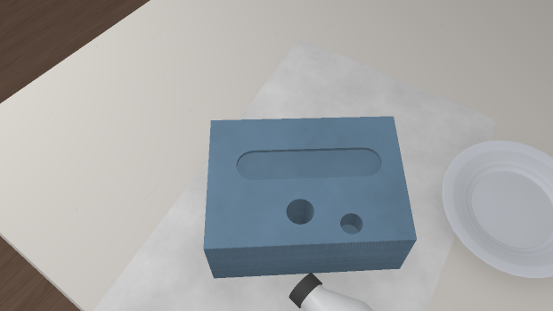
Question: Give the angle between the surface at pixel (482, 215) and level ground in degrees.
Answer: 0

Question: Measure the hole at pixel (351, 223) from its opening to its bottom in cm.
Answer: 2.5

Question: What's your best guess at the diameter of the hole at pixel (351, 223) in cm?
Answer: 2.0

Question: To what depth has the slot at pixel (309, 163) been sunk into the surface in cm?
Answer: 0.4

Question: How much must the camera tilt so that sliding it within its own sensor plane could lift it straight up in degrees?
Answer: 58

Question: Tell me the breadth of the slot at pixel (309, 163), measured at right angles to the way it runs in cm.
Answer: 3.2

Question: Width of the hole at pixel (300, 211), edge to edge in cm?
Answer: 2.5

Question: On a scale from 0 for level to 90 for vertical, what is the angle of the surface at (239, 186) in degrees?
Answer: 0

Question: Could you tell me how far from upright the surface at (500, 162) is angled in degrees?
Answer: 66

